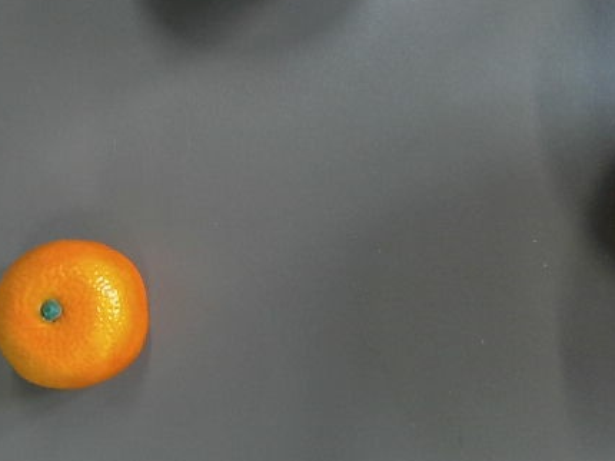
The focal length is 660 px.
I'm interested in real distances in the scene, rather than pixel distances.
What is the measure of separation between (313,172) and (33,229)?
0.505 ft

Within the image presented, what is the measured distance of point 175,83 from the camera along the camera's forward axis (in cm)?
35.5

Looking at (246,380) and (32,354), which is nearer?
(32,354)

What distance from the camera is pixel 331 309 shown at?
0.342 metres

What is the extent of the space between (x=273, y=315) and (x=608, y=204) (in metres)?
0.178

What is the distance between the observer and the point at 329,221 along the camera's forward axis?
34.7cm

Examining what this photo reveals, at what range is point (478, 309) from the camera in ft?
1.122

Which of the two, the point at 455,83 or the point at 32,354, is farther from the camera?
the point at 455,83

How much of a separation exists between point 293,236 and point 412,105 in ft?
0.308

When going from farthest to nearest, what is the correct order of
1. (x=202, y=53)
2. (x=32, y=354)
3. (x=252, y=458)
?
1. (x=202, y=53)
2. (x=252, y=458)
3. (x=32, y=354)

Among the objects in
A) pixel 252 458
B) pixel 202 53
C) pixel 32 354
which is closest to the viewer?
pixel 32 354

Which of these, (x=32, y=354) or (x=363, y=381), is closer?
(x=32, y=354)

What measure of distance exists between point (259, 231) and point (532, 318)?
0.470ft

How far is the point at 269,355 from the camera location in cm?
34.0

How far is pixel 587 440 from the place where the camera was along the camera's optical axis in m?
0.336

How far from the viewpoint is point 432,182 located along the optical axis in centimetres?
34.8

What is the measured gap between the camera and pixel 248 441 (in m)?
0.336

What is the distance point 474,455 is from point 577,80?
197mm

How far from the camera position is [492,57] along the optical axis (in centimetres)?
35.4

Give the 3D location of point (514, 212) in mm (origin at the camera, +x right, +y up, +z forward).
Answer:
(105, 9, 346)

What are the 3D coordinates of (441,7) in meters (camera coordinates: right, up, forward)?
(0.072, 0.120, 0.358)

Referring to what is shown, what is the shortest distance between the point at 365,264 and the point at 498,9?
0.506 ft

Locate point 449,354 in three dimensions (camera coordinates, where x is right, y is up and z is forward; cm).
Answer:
(7.0, -6.1, 34.0)
